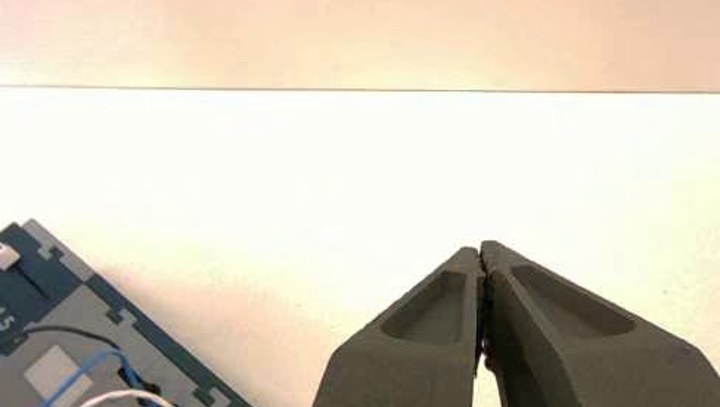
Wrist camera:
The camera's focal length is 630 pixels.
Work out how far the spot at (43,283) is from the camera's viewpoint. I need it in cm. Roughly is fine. about 48 cm
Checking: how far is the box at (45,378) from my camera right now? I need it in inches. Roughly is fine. about 17 in
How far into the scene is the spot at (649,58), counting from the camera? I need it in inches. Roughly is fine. about 21 in
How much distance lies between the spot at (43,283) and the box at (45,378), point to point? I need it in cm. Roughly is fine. about 8 cm
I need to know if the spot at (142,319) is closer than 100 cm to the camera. yes
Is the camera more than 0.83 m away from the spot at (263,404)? no
